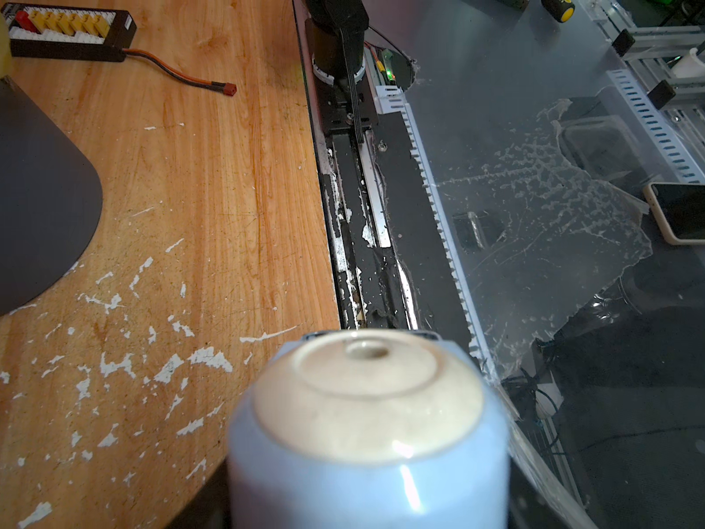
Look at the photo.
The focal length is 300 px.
1. I'd like to know which is nearer the camera: point <556, 416> or the pale blue sharpener at <367, 435>.
the pale blue sharpener at <367, 435>
2. How do point <310, 291> and point <671, 144> compare, which is closer to the camera?
point <310, 291>
3. Give me the direct distance from the pale blue sharpener at <367, 435> to point <671, 144>. (in mm)
578 millimeters
